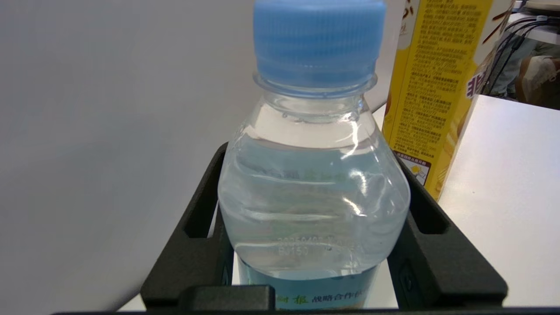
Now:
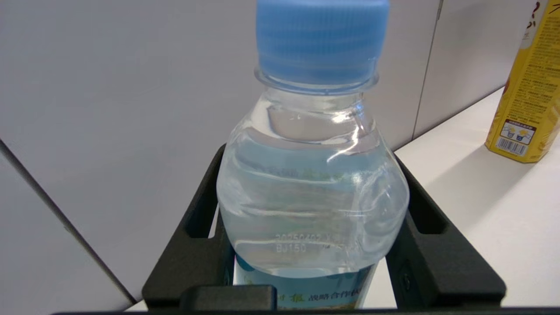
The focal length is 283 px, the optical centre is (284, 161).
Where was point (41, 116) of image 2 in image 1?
out of view
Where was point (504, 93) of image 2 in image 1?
[387, 114]
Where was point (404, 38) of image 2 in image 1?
[217, 23]
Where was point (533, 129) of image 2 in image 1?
[428, 165]
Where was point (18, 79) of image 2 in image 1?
out of view
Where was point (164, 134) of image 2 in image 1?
out of view
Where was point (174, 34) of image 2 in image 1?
out of view
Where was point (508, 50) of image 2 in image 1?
[387, 60]
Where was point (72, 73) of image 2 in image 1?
out of view
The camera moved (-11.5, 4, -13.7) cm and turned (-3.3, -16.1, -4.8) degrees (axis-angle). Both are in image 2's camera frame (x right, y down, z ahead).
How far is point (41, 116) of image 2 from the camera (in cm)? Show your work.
In image 1: out of view, so can't triangulate
Depth by eye ≈ 16.2 cm
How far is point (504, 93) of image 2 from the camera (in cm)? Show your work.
In image 1: (387, 114)
Lens distortion: small
Corrected for the turn = (387, 114) rotated by (3.3, 16.1, 4.8) degrees = (498, 102)
Disparity in y = 102 - 93 = 9 px, too small to triangulate
Depth by eye ≈ 33.3 cm
